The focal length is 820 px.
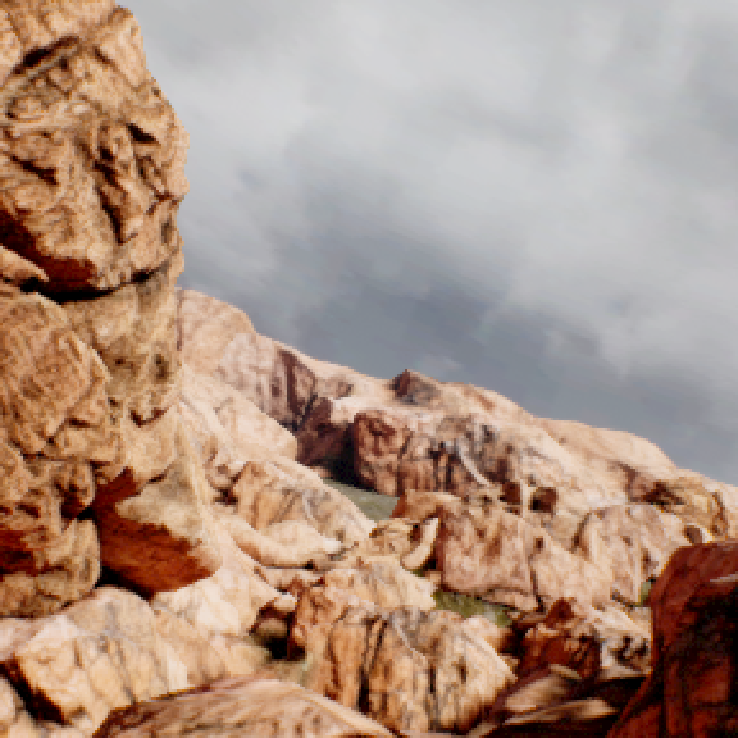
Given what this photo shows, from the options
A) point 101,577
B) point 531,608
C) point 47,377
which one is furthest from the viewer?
point 531,608

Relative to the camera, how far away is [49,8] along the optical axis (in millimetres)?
31702

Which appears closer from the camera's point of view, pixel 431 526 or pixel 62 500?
pixel 62 500

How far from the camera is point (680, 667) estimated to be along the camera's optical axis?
11.2m

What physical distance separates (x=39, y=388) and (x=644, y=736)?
2271cm

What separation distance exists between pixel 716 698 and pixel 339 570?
42721mm

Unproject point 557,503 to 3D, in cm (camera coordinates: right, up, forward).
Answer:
(1364, -996, 6040)

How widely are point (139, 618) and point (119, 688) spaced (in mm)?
3343

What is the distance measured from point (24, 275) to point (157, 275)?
8916 mm

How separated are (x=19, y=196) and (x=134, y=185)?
455cm

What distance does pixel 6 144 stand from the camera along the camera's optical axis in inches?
1217

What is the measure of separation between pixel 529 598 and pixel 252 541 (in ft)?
62.5

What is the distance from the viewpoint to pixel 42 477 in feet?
97.3

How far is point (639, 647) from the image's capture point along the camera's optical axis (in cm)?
4395

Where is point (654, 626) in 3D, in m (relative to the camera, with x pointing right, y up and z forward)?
(6.47, -5.92, 18.84)

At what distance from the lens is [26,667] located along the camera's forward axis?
30.8 m

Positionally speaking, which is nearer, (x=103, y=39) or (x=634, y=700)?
(x=634, y=700)

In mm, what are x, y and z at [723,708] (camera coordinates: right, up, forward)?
(4350, -4206, 10175)

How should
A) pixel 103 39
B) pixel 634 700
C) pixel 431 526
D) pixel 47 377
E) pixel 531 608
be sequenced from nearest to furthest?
pixel 634 700, pixel 47 377, pixel 103 39, pixel 531 608, pixel 431 526

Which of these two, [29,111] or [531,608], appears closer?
[29,111]

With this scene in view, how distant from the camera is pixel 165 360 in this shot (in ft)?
116

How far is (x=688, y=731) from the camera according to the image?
10.4 m

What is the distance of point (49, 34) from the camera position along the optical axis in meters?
31.3
